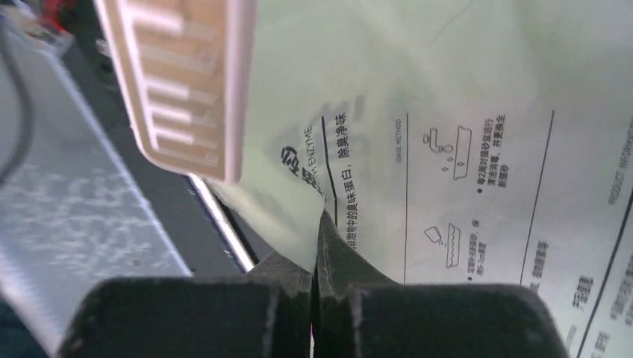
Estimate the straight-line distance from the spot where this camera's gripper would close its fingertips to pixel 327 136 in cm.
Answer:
4.8

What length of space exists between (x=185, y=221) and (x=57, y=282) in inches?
11.32

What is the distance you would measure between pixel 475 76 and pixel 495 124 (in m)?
0.024

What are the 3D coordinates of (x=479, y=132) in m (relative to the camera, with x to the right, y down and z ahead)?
(0.076, -0.022, 0.152)

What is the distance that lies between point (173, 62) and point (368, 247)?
16.3 centimetres

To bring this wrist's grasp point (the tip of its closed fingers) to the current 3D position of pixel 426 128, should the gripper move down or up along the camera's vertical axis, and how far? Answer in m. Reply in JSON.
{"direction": "up", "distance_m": 0.042}

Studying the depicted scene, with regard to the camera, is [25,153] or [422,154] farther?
[25,153]

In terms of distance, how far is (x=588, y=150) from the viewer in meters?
0.137

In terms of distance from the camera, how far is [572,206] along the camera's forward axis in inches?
5.79

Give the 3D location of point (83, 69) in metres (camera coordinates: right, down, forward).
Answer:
(-0.178, -0.083, 0.241)

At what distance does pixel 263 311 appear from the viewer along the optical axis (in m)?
0.032

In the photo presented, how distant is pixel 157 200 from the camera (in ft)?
0.864

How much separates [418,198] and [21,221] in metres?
0.464

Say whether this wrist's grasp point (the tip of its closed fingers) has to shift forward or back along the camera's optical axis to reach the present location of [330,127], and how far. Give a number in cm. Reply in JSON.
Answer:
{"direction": "forward", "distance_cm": 2.6}

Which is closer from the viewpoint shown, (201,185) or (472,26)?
(472,26)

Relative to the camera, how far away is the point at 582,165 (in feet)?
0.460

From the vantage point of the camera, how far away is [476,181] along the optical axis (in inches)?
6.33

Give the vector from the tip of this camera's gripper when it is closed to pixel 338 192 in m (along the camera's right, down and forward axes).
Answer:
(0.012, -0.010, 0.026)

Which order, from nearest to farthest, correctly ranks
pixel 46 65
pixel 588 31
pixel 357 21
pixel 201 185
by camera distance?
1. pixel 588 31
2. pixel 357 21
3. pixel 201 185
4. pixel 46 65

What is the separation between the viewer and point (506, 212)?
6.30 inches

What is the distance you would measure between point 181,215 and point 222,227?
0.041 metres

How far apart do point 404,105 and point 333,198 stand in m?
0.061

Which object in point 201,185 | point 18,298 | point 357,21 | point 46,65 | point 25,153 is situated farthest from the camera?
point 18,298

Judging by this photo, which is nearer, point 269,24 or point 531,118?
point 531,118

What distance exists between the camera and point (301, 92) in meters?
0.177

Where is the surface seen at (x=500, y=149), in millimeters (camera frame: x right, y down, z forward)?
(86, -14, 152)

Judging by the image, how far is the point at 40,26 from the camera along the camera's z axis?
234 millimetres
